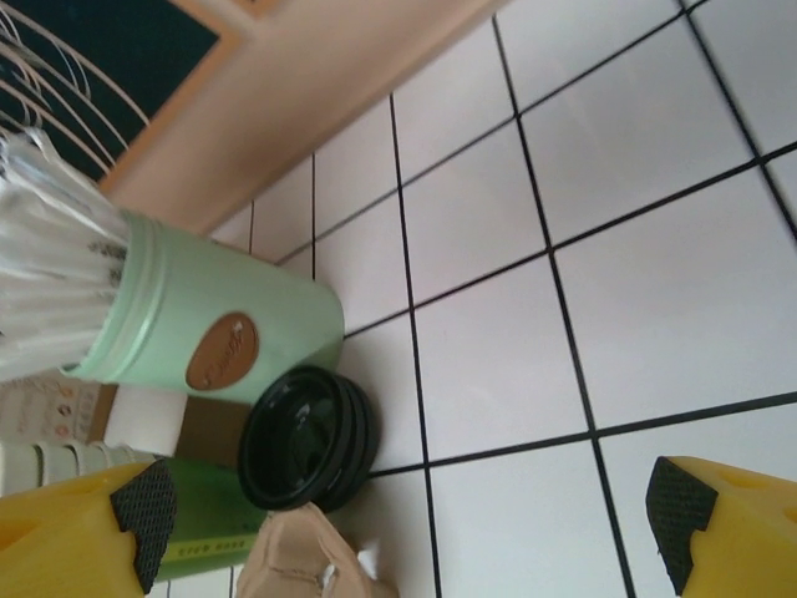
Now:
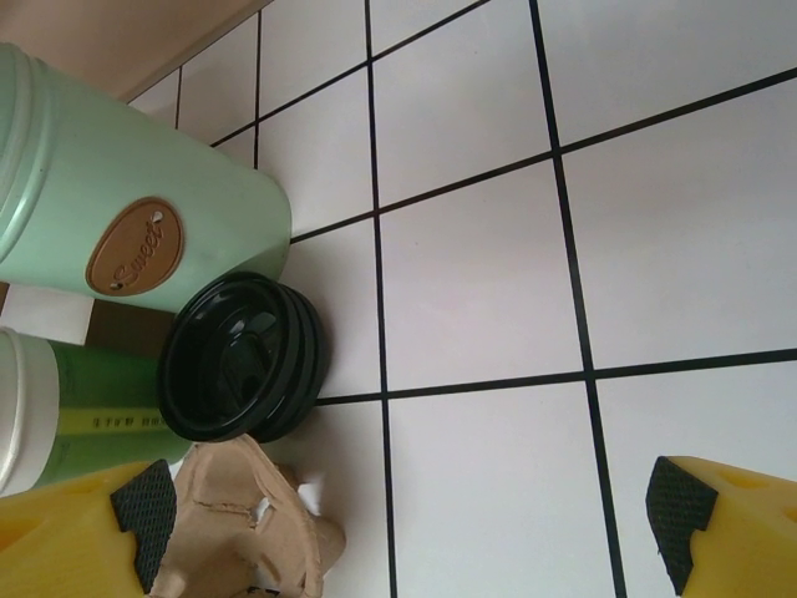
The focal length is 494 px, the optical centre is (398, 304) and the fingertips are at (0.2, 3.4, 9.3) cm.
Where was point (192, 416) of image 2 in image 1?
[266, 490]
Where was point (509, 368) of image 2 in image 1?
[528, 433]
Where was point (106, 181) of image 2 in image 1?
[201, 303]
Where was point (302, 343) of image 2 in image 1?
[355, 423]
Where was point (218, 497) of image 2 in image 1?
[289, 564]
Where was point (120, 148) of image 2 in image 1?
[211, 278]
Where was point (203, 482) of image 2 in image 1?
[276, 549]
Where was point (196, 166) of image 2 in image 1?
[268, 283]
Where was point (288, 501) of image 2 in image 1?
[347, 560]
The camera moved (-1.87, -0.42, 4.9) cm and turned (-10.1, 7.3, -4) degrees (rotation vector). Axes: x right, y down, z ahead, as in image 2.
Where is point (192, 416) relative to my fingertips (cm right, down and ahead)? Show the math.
In image 1: (266, 490)
Lens distortion: small
Without the rotation = (266, 490) rotated by (10.1, -7.3, 4) degrees = (194, 390)
Disparity in y = 390 − 416 = -26 px
Pixels from centre = 390 − 304 = 86 px
Depth = (focal length × move down − pixels from centre × move ahead) ÷ disparity = (494 × (-0.42) − 86 × 4.9) ÷ (-26) = (-207.48 − 421.4) ÷ (-26) = -628.88 ÷ (-26) = 24.2 cm
Right of the camera ≈ -10.2 cm
Down from the camera ≈ 5.6 cm
Offset = (right, down, depth) − fingertips = (-10.2, 5.6, 24.2) − (0.2, 3.4, 9.3) = (-10.4, 2.2, 14.9) cm
Would the fingertips close on that exact spot? no
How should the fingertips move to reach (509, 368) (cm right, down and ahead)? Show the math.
In image 1: (528, 433)
Lens distortion: small
Without the rotation = (528, 433) rotated by (10.1, -7.3, 4) degrees = (454, 347)
Disparity in x = 454 − 509 = -55 px
Pixels from centre = 454 − 398 = 56 px
Depth = (focal length × move right − pixels from centre × move ahead) ÷ disparity = (494 × (-1.87) − 56 × 4.9) ÷ (-55) = (-923.78 − 274.4) ÷ (-55) = -1198.18 ÷ (-55) = 21.8 cm
Right of the camera = (x − centre x) × depth ÷ focal length = (509 − 398) × 21.8 ÷ 494 = 4.9 cm
Down from the camera = (y − centre y) × depth ÷ focal length = (368 − 304) × 21.8 ÷ 494 = 2.8 cm
Offset = (right, down, depth) − fingertips = (4.9, 2.8, 21.8) − (0.2, 3.4, 9.3) = (4.7, -0.6, 12.5) cm
Would the fingertips close on that exact spot? no
